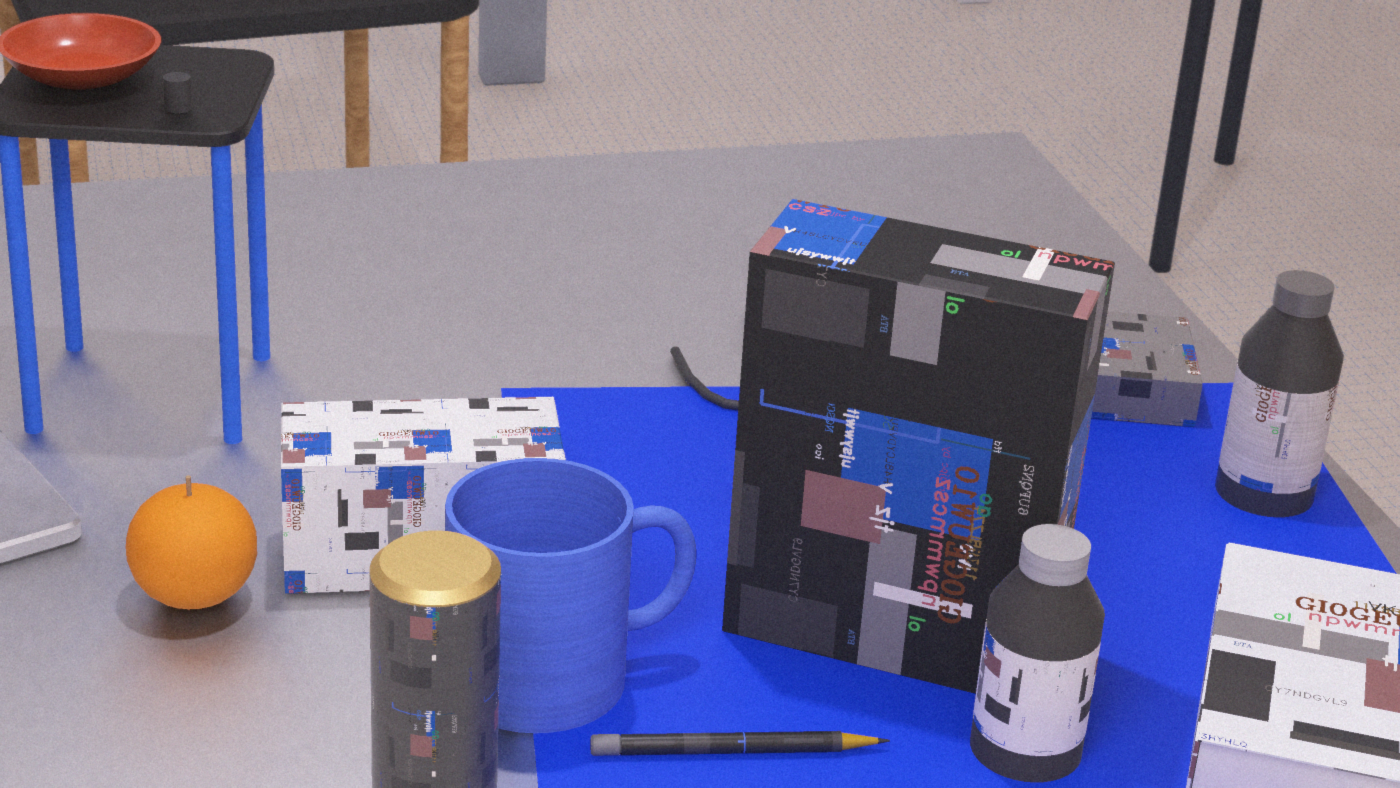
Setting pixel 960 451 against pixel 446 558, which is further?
pixel 960 451

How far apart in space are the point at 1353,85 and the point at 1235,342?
3.026 ft

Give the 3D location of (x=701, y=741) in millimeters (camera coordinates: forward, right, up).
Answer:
(1085, 1, -156)

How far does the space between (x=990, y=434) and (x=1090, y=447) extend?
29.4 centimetres

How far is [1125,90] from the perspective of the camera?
350.2 centimetres

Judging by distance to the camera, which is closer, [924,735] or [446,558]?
[446,558]

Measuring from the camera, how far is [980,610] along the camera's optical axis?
3.675 ft

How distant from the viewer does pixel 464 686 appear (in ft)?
3.21

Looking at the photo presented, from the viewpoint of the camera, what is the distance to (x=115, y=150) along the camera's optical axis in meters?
3.11

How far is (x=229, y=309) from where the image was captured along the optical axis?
1.27 m

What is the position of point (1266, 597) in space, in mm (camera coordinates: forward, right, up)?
(1169, 274, -99)

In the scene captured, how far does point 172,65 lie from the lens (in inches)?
50.78

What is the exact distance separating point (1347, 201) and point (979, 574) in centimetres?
223.0

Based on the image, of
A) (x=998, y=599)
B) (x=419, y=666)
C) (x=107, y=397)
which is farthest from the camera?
(x=107, y=397)

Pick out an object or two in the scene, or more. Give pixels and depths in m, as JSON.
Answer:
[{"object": "box", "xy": [388, 474], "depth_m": 1.159}]

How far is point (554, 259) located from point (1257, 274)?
5.401ft

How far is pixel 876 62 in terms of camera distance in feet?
11.63

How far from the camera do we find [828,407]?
1099 millimetres
